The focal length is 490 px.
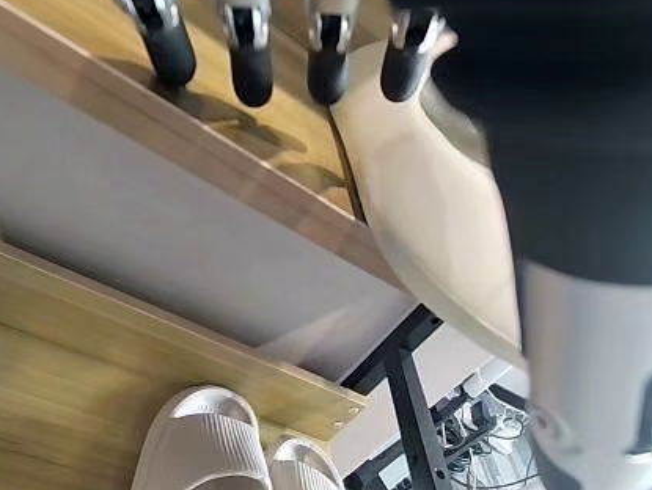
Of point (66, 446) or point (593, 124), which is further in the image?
point (66, 446)

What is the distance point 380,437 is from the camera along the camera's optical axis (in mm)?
604

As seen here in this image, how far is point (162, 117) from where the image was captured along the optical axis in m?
0.13

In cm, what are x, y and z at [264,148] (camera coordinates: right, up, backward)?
(-1.8, 2.8, -14.5)

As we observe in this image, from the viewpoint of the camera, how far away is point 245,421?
46.5 cm

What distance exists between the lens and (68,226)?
1.442 feet

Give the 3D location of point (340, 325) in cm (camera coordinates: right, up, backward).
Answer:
(1.4, -8.9, -52.5)

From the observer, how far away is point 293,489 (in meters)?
0.40

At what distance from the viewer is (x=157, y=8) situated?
0.362ft

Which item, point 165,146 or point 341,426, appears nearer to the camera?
point 165,146

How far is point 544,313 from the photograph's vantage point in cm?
7.4

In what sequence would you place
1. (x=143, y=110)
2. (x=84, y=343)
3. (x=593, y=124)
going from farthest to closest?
1. (x=84, y=343)
2. (x=143, y=110)
3. (x=593, y=124)

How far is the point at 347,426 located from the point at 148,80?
0.53 metres

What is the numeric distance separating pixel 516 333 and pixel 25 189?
427mm

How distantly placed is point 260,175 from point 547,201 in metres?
0.09

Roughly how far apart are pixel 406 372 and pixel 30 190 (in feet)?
1.24

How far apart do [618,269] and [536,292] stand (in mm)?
12

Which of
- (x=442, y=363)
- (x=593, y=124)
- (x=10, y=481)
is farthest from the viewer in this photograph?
(x=442, y=363)

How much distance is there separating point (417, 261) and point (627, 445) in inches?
2.78

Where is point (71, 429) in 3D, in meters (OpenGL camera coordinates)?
(-0.223, -0.161, -0.409)

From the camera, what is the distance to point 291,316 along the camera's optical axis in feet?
1.68

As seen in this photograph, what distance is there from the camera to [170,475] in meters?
0.35

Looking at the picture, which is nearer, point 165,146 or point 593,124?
point 593,124
